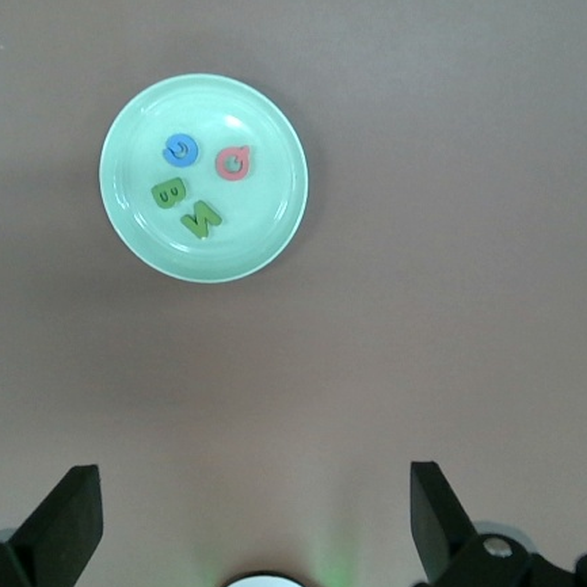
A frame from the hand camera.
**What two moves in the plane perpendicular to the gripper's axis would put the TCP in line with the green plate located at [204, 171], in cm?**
left 7.1 centimetres, up 12.6 centimetres

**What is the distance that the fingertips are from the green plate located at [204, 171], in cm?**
40.2 centimetres

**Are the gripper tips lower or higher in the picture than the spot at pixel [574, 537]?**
higher

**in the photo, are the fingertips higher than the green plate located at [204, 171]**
no

